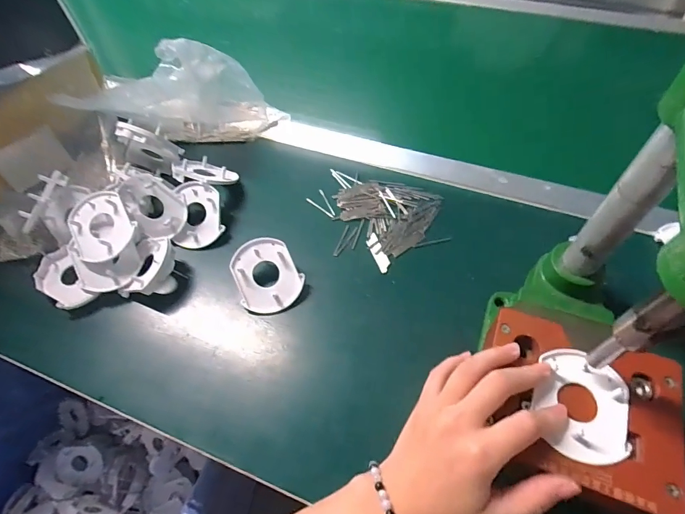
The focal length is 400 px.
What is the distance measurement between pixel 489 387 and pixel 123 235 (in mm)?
361

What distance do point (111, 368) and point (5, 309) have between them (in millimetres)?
212

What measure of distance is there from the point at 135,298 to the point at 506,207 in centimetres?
40.1

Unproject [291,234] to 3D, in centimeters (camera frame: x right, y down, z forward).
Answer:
(-5.5, -2.4, 43.4)

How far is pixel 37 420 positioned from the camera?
628 millimetres

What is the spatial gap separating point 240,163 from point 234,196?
0.051 meters

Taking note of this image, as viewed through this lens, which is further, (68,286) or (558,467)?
(68,286)

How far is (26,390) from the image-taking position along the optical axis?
57.3cm

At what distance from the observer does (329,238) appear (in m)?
0.429

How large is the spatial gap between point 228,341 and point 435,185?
28.2 centimetres

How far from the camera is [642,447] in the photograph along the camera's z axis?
9.73 inches

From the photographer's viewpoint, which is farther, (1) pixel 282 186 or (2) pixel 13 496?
(2) pixel 13 496

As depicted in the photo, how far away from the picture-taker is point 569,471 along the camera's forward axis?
240mm

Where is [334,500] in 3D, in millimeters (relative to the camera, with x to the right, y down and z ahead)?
(-6, 161, 264)

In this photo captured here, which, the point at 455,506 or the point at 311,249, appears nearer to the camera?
the point at 455,506

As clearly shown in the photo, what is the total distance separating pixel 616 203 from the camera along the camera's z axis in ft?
0.917

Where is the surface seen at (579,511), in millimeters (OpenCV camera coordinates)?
(215, 230, 361)

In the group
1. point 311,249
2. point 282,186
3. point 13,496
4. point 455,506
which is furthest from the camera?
point 13,496

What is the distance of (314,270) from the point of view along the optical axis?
0.406 metres

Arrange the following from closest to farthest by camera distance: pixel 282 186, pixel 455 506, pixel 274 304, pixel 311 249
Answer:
1. pixel 455 506
2. pixel 274 304
3. pixel 311 249
4. pixel 282 186

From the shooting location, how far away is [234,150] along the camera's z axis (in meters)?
0.519

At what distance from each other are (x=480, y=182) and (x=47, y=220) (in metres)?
0.479

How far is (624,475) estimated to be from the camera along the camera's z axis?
0.238 meters
